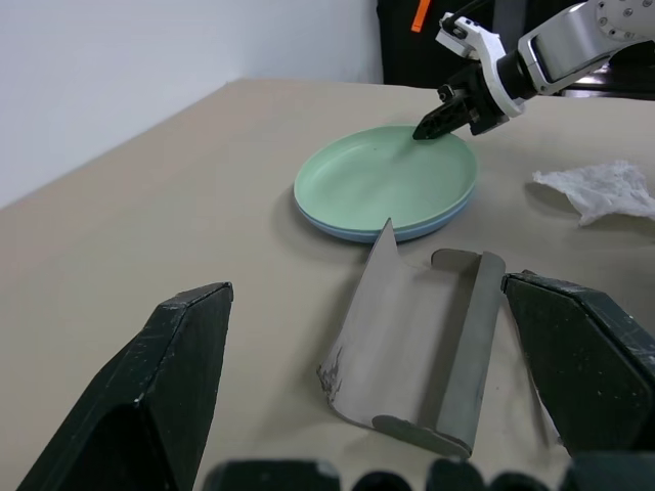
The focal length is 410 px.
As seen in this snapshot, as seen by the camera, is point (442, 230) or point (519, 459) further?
point (442, 230)

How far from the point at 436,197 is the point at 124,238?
336mm

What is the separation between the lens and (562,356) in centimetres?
7.9

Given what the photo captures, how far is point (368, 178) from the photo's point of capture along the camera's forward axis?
449 millimetres

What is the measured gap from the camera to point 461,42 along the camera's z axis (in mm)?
402

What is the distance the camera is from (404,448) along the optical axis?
0.246m

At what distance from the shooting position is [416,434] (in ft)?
0.751

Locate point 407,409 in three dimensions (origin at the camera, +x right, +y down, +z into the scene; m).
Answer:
(0.050, 0.102, 0.252)

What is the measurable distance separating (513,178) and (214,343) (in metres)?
0.407

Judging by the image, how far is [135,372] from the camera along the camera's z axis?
2.45 inches

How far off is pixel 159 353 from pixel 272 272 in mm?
307

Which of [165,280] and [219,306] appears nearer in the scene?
[219,306]

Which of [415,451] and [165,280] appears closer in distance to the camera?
[415,451]

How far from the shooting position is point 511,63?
37.2 cm

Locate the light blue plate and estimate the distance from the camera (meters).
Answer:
(347, 230), 0.372 meters

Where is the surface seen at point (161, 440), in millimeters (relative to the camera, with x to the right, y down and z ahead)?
(-26, 30, 62)

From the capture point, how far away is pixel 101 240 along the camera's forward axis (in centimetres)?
44.4

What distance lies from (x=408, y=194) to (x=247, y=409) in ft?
0.840
